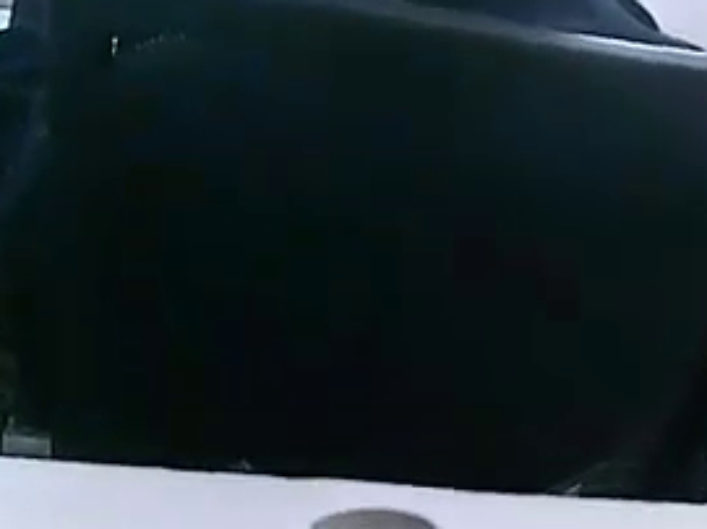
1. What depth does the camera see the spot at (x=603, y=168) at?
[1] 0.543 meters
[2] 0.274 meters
1
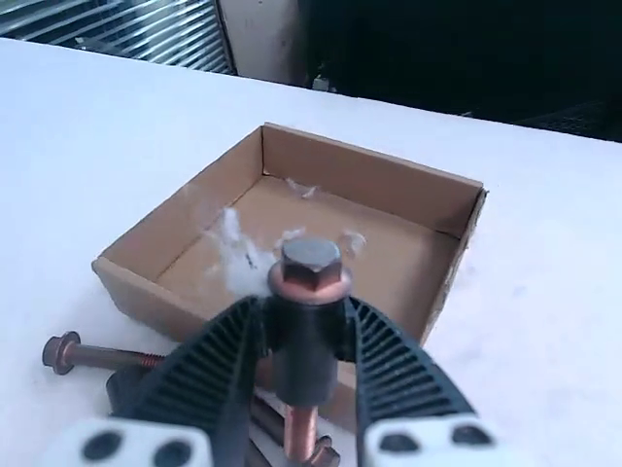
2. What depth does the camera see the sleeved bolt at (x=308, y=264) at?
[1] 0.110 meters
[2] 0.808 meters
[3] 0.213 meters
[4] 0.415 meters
1
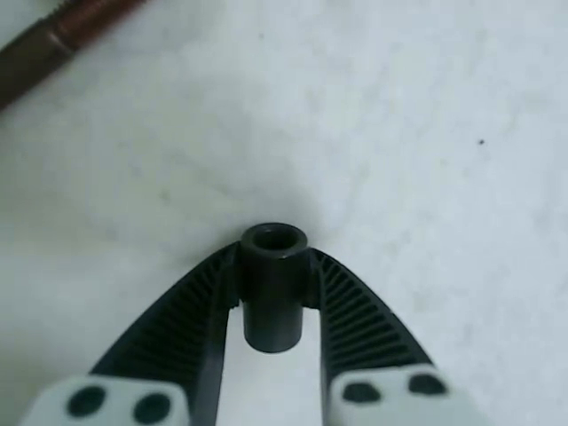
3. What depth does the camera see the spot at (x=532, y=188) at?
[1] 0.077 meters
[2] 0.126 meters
2
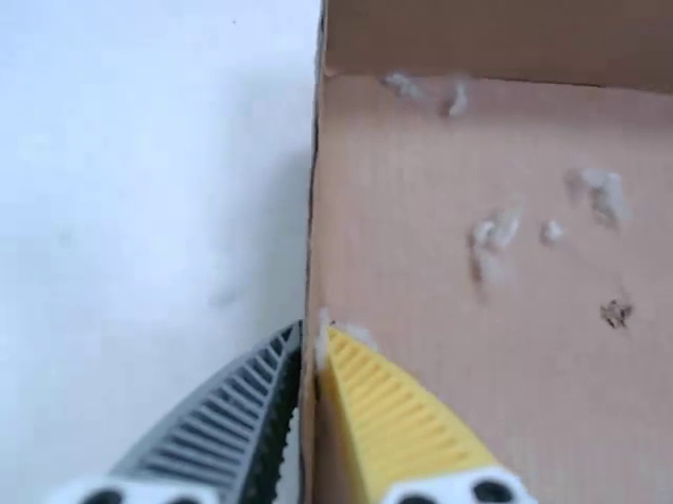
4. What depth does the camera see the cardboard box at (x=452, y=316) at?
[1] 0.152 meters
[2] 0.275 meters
1
